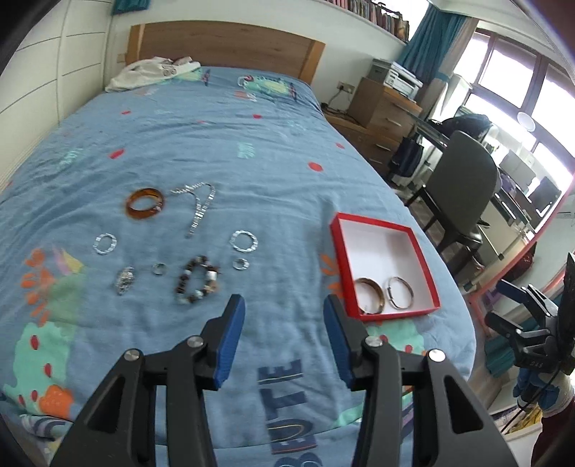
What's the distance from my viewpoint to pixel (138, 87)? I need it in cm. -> I'd say 82.0 cm.
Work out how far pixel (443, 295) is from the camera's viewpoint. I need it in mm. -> Looks like 408 mm.
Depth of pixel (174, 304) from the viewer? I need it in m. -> About 0.260 m from the camera.
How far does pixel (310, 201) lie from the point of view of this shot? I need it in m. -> Somewhere near 0.483 m.
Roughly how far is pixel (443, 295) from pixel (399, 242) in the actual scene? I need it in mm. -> I get 170 mm.
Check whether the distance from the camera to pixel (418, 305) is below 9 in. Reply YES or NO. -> NO.
